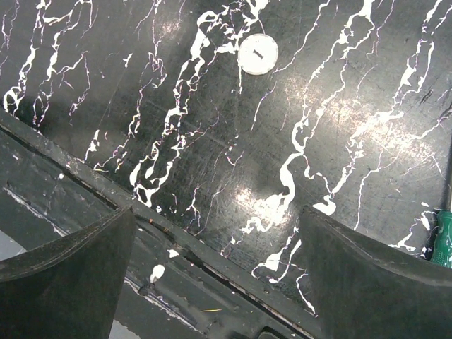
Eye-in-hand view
In reality, the white disc is 3.9cm wide.
Along the camera's viewing axis, the green-handled screwdriver is 25.2cm out.
The white disc appears at a camera distance of 29.8cm.
